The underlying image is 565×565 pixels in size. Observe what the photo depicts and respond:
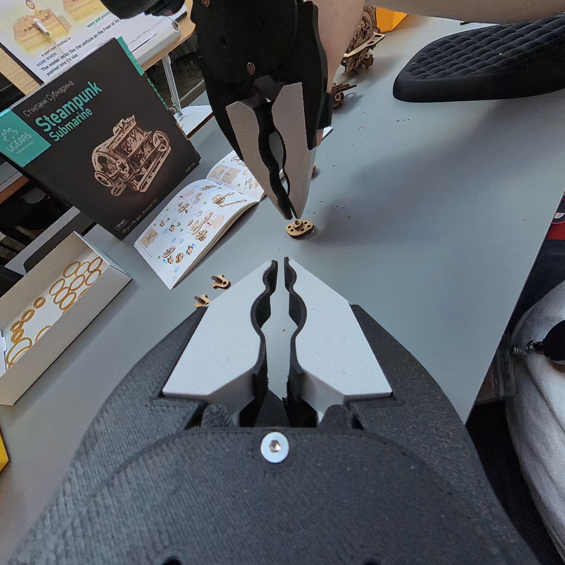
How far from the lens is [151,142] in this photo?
0.35 m

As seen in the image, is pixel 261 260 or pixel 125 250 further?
pixel 125 250

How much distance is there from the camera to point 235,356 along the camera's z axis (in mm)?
75

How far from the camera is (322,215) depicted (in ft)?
0.83

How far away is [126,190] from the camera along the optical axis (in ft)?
1.17

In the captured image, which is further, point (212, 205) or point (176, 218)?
point (176, 218)

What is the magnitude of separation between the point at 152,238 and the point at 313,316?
1.074 feet

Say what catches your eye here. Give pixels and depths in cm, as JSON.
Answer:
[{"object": "dark model box", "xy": [101, 146], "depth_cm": 31.5}, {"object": "instruction booklet", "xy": [195, 220], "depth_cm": 31.2}, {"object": "partly built wooden model", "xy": [362, 46], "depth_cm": 34.1}, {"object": "small wooden disc", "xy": [300, 228], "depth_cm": 24.5}, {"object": "grey tabletop", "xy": [413, 244], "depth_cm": 19.8}, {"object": "black quilted cushion", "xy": [489, 61], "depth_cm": 25.7}]

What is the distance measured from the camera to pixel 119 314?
0.28 meters

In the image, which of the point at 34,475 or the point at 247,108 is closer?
the point at 247,108

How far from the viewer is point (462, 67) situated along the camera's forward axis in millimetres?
268

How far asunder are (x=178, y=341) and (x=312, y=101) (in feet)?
0.56

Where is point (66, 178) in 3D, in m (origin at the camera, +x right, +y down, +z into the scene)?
(-0.274, -0.132, 0.301)

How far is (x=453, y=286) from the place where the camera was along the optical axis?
0.17m

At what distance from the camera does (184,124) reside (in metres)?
0.56

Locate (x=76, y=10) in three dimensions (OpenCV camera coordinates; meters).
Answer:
(-0.315, -0.415, 0.362)

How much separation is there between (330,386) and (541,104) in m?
0.34

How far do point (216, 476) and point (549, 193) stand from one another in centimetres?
27.5
